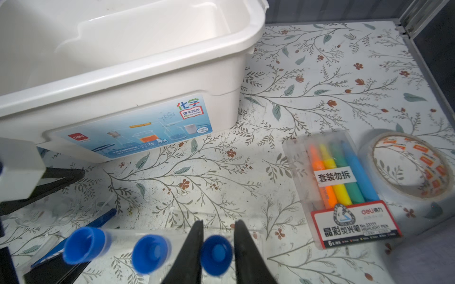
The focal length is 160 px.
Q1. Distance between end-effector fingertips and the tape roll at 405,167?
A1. about 301 millimeters

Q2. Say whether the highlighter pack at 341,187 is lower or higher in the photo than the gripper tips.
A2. higher

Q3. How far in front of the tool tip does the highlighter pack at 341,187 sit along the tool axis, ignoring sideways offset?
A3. about 99 millimeters

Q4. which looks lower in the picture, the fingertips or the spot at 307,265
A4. the spot at 307,265

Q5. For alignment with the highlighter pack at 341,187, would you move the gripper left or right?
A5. right

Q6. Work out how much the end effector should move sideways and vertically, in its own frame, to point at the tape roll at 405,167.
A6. 270 millimeters right, 50 millimeters down

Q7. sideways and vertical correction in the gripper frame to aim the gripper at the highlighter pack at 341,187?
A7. 166 millimeters right, 63 millimeters down

